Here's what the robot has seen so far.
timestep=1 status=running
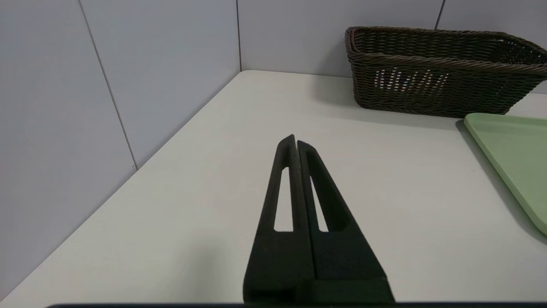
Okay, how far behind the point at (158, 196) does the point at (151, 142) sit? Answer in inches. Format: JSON {"estimate_in": 2.3}
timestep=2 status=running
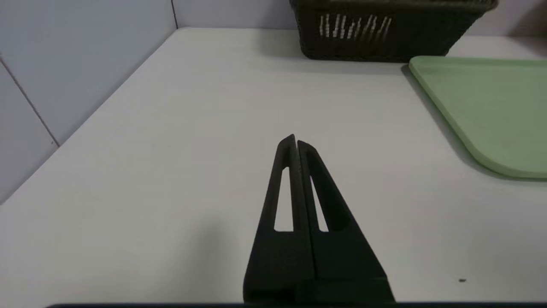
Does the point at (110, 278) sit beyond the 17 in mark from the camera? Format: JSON {"estimate": false}
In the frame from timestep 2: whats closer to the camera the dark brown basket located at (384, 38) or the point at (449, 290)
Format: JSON {"estimate": "point at (449, 290)"}
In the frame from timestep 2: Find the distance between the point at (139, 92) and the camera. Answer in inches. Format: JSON {"estimate_in": 14.8}
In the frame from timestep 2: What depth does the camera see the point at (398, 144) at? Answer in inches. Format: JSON {"estimate_in": 11.5}
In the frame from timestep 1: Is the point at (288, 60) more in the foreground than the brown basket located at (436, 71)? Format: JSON {"estimate": false}
